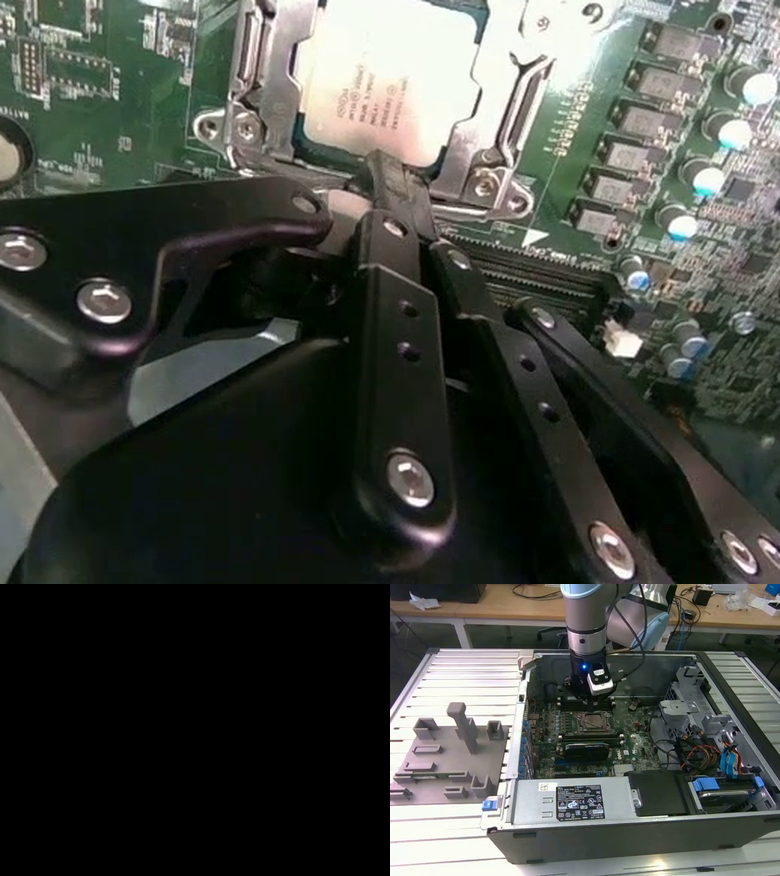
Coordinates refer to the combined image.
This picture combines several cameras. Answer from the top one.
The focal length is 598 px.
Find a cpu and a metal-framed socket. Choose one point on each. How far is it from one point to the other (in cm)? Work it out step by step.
Cpu: at (388, 73), depth ≈ 15.9 cm
Metal-framed socket: at (256, 59), depth ≈ 16.2 cm
Offset across the image ≈ 3.6 cm
Depth offset = 16.2 − 15.9 = 0.3 cm
Straight-line distance = √(offset across the image² + depth offset²) = √(3.6² + 0.3²) = 3.6 cm
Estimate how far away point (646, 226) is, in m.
0.180
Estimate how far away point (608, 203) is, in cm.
17.5
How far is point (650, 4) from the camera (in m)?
0.151
